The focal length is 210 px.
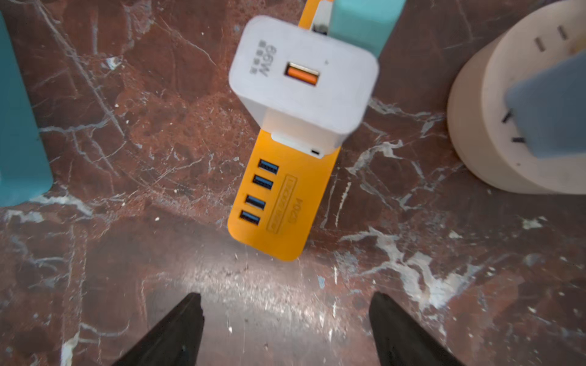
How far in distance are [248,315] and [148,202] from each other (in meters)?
0.11

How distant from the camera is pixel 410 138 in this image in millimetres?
147

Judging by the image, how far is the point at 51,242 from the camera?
0.17 meters

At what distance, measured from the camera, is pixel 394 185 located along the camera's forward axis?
14.8 cm

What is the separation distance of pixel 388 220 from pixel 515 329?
0.353ft

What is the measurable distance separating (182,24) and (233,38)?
0.142ft

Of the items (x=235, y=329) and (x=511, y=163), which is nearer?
(x=511, y=163)

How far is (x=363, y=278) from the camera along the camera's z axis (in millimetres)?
149

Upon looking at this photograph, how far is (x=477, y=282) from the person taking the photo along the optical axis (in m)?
0.14

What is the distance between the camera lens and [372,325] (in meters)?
0.10

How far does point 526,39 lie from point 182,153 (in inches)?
8.91

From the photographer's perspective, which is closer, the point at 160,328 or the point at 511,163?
the point at 160,328

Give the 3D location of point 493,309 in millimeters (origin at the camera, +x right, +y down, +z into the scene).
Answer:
(143, 81, 142)

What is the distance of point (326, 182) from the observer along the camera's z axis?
0.12 meters

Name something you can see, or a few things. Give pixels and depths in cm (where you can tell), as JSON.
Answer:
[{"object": "teal plug", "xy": [365, 22], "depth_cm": 8.0}, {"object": "white charger plug", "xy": [304, 75], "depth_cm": 7.4}, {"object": "grey-blue plug", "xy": [551, 110]}, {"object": "round beige socket", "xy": [494, 127], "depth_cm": 11.6}, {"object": "orange power strip", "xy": [278, 203], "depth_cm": 12.5}]

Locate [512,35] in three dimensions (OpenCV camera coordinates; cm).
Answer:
(12.7, -7.8, 11.5)

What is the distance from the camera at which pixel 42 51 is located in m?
0.17

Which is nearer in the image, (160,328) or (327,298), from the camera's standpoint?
(160,328)
